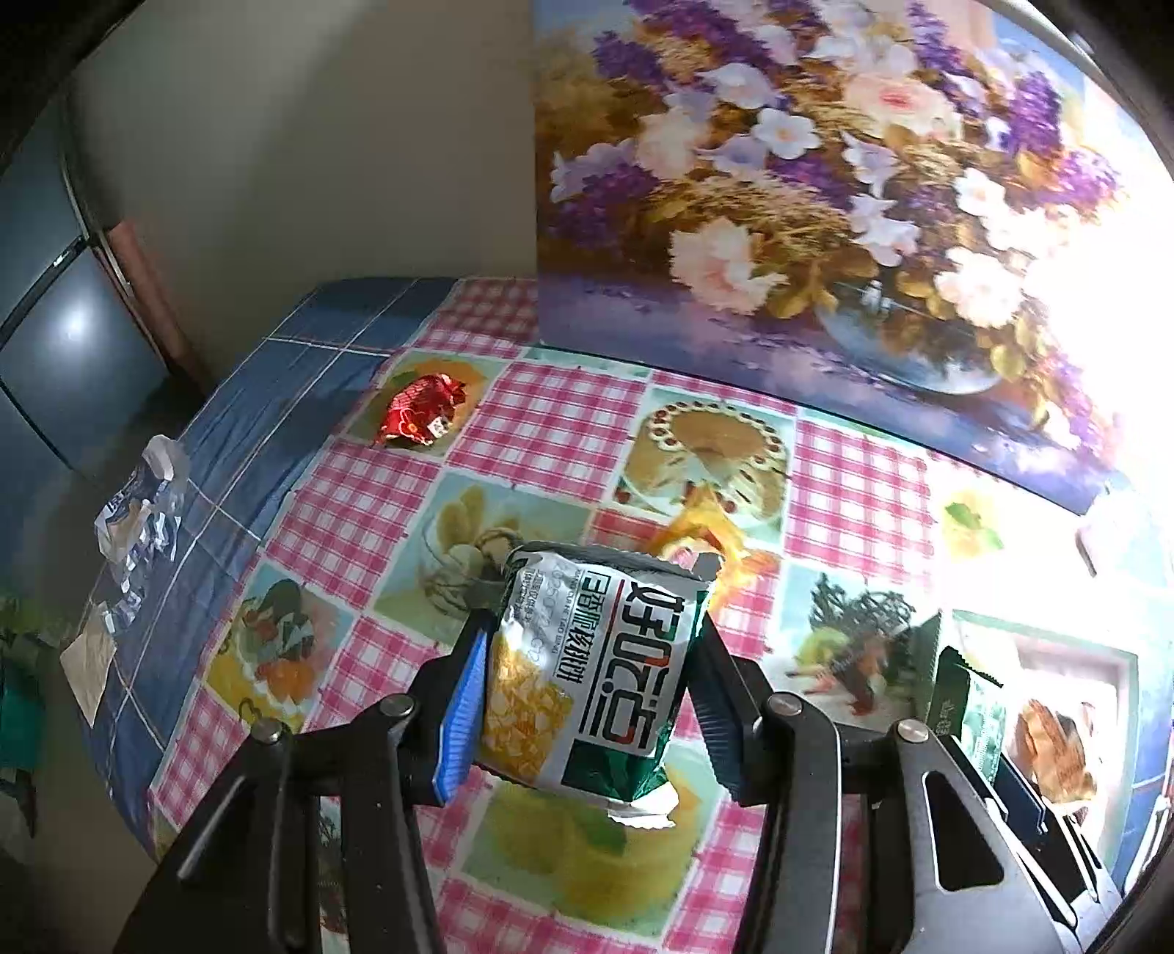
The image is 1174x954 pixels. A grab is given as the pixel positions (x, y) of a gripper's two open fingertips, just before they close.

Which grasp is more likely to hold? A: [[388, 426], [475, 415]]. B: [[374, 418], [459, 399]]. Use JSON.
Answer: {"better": "A", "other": "slips"}

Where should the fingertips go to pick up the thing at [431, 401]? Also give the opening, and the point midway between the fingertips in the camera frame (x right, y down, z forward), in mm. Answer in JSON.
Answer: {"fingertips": [[379, 455], [474, 397]], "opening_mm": 89, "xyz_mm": [-124, -61, 333]}

